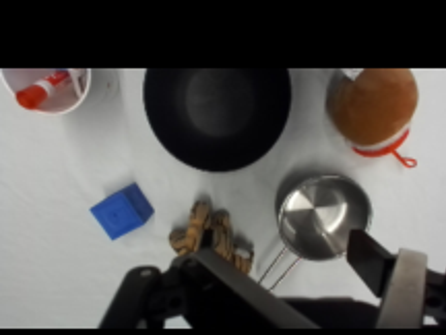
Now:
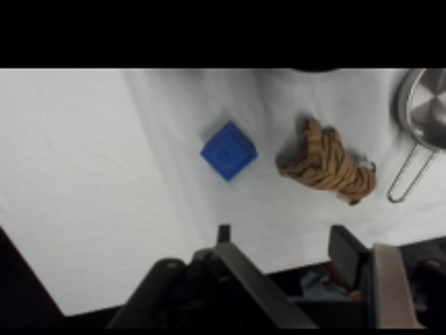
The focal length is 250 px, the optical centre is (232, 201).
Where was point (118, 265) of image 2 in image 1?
out of view
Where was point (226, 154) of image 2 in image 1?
[115, 215]
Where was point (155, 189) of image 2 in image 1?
[50, 225]
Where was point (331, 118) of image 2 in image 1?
[226, 203]
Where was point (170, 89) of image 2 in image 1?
[82, 142]
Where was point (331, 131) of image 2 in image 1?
[222, 215]
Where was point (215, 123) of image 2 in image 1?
[121, 181]
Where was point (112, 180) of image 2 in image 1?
[6, 207]
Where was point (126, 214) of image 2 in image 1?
[14, 242]
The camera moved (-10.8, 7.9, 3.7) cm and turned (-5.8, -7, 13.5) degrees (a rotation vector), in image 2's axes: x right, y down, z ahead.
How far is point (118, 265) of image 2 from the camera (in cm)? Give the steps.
Match in image 1: out of view, so can't triangulate
Estimated depth ≈ 47.0 cm
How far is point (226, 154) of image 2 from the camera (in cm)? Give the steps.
Match in image 1: (115, 215)
Lens distortion: small
Corrected for the turn = (115, 215) rotated by (5.8, 7, -13.5) degrees = (154, 212)
Shift in x = 154 - 226 = -72 px
Pixels from centre = 154 - 232 = -78 px
Depth = (focal length × move right - pixels from centre × move ahead) / shift = (250 × (-10.8) - (-78) × 3.7) / (-72) = (-2700 - (-288.6)) / (-72) = -2411.4 / (-72) = 33.5 cm
